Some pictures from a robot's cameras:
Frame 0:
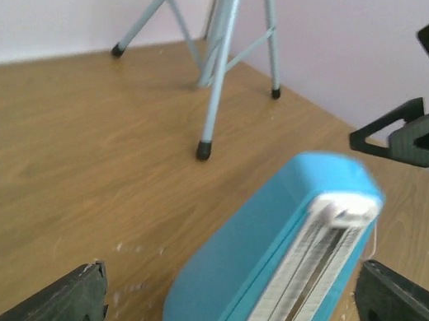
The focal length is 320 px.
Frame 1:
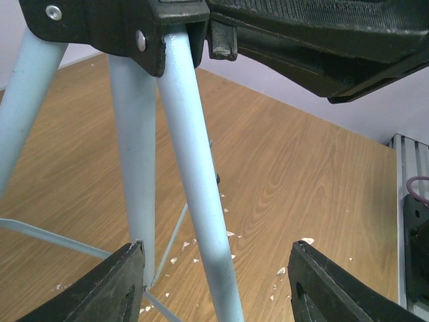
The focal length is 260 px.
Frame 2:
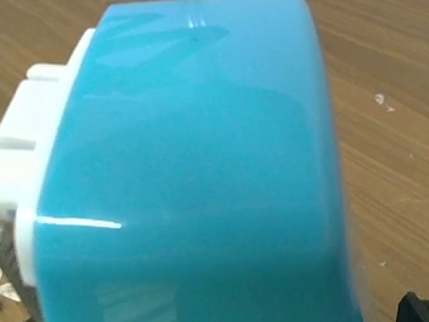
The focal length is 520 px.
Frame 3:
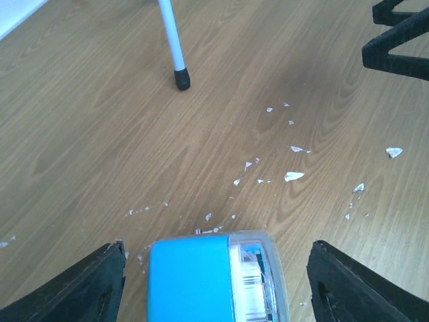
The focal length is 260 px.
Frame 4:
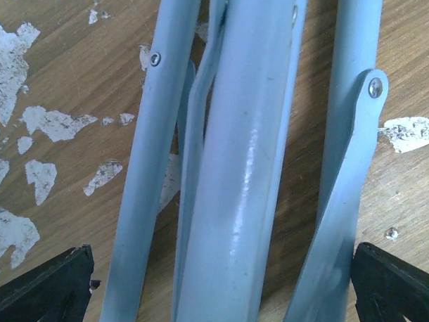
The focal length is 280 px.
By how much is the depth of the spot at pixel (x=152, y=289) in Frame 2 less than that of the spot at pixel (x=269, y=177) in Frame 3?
24.9 centimetres

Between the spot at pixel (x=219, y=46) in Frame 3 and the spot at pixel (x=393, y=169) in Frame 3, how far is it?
27.6 centimetres

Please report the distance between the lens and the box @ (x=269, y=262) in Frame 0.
14.1 centimetres

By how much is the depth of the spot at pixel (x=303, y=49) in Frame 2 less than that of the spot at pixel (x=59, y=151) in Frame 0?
32.8 centimetres

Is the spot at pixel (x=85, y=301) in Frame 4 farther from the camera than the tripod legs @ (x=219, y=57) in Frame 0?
nope

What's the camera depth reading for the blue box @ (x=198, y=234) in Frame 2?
4.2 centimetres

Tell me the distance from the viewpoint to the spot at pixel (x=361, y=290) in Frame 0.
8.9 centimetres

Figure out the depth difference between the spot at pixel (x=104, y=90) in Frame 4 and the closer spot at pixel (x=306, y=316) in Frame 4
2.3 centimetres

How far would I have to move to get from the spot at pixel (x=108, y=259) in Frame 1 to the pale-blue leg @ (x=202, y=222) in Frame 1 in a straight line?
3.5 centimetres

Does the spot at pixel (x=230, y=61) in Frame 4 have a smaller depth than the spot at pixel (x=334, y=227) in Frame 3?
yep

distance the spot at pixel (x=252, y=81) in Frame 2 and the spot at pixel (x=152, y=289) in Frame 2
2.2 centimetres

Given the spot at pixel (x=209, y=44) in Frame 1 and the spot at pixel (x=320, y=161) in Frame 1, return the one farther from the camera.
the spot at pixel (x=320, y=161) in Frame 1

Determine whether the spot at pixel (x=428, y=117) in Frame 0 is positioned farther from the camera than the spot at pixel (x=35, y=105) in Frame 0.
nope

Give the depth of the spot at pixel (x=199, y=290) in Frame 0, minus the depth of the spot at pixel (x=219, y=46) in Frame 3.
-18.1 centimetres

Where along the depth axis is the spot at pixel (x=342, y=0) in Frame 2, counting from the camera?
43.4 centimetres

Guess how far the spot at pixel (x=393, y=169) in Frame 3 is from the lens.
28.8 centimetres

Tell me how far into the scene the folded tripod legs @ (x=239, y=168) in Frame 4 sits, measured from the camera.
6.3 centimetres

